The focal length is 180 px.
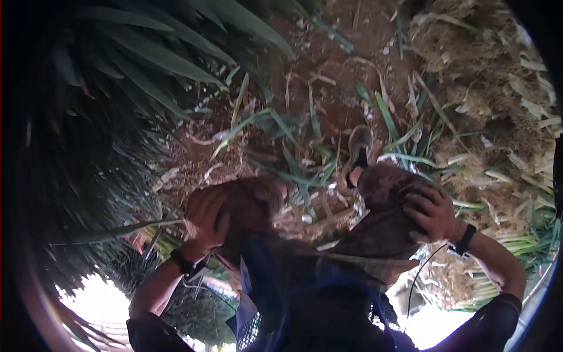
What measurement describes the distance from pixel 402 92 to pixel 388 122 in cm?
14.6

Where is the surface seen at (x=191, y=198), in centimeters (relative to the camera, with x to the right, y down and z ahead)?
(-22.8, 4.4, 35.2)

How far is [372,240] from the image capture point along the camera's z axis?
1.230 ft

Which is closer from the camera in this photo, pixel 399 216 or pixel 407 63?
pixel 399 216

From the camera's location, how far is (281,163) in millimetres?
780

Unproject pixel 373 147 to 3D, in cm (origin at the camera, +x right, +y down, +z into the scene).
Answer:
(35.2, -14.0, 74.1)

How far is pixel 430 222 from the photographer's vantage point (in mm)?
279

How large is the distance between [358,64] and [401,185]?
48.4cm

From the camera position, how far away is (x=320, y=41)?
1.671ft

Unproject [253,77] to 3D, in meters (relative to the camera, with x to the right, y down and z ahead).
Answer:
(-0.155, -0.385, 0.597)

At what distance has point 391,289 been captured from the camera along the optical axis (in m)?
1.83

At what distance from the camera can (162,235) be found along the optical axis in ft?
2.92

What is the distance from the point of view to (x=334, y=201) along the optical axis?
0.91m

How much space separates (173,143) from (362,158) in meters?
0.93

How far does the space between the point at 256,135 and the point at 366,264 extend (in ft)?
2.02

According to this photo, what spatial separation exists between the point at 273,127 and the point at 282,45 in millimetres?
335

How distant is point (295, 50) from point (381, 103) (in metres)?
0.39

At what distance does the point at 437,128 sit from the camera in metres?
0.62

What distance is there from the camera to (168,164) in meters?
0.85
